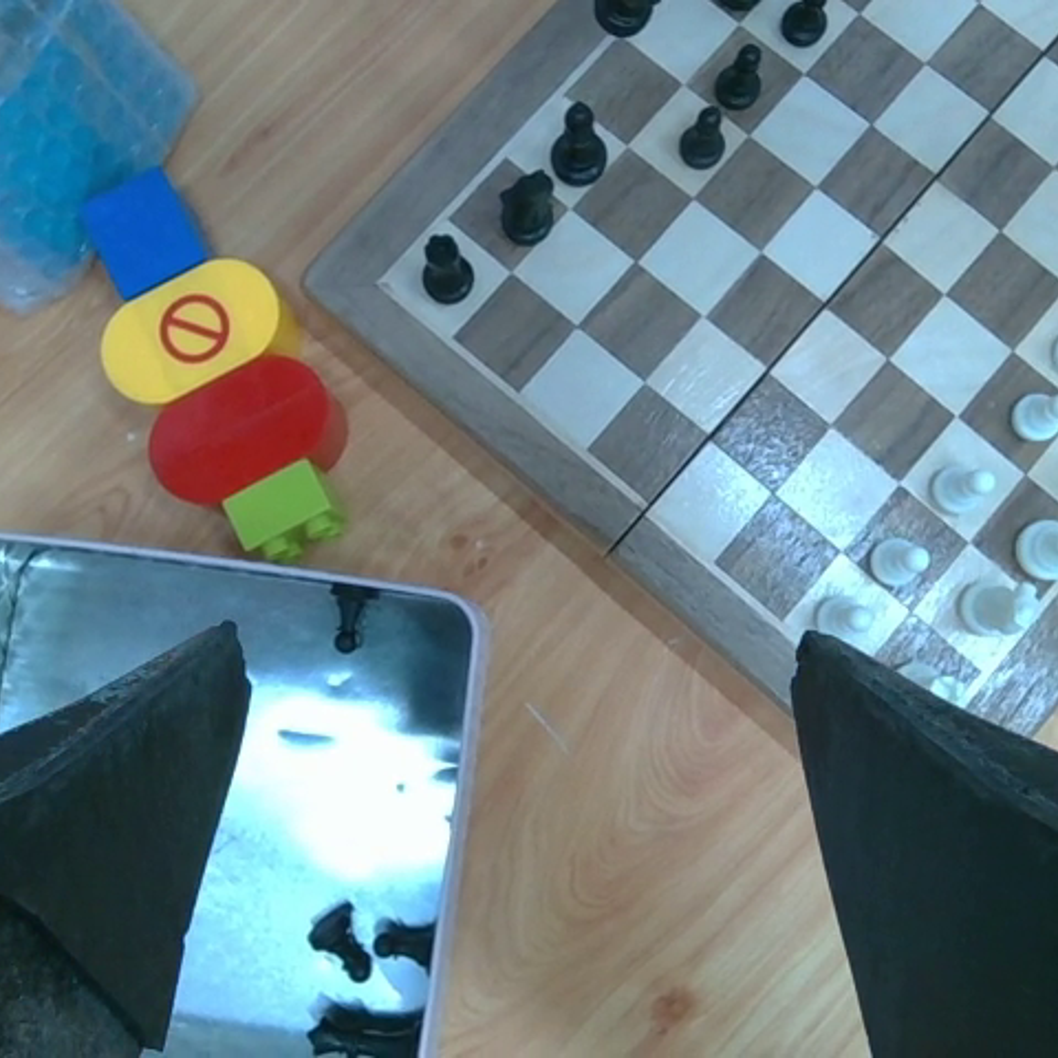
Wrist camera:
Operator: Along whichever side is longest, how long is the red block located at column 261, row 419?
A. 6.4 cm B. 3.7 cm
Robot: A.
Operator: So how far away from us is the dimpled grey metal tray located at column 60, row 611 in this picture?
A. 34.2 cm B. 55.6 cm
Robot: A.
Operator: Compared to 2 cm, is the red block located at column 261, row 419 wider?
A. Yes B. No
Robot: A.
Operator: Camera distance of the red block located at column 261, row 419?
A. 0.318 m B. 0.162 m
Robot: A.
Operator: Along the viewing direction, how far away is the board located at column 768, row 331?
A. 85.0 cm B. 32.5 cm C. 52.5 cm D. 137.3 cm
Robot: B.
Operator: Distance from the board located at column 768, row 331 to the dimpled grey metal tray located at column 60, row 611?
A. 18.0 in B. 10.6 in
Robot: B.
